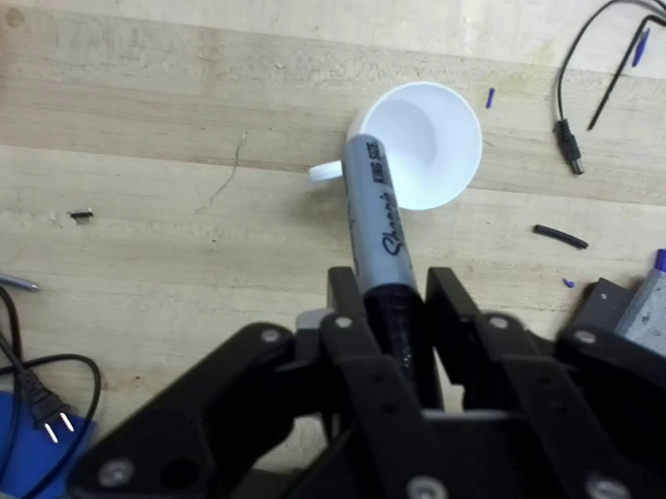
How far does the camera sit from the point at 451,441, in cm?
9.1 cm.
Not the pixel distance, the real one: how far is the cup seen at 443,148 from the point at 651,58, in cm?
19.5 cm.
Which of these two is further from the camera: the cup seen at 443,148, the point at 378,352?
The cup seen at 443,148.
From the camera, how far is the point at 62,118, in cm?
34.8 cm.
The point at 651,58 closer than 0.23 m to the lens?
No.
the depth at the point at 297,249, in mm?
390 mm.
